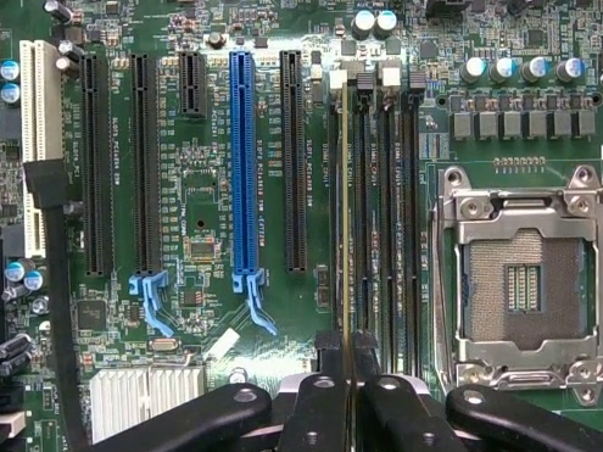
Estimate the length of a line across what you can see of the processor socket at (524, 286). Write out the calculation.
Physical size: about 8.5 cm
Edges: (524, 189), (526, 389)
Size in pixels = sqrt((526 - 524)^2 + (389 - 189)^2) = 200 px
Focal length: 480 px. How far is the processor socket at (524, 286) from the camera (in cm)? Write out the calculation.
Depth = focal length * physical size / size in pixels = 480 * 8.5 / 200 = 20.4 cm
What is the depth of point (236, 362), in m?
0.205
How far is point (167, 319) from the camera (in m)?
0.205
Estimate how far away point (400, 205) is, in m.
0.204
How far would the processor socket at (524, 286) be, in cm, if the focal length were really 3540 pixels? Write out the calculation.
Depth = focal length * physical size / size in pixels = 3540 * 8.5 / 200 = 150.4 cm
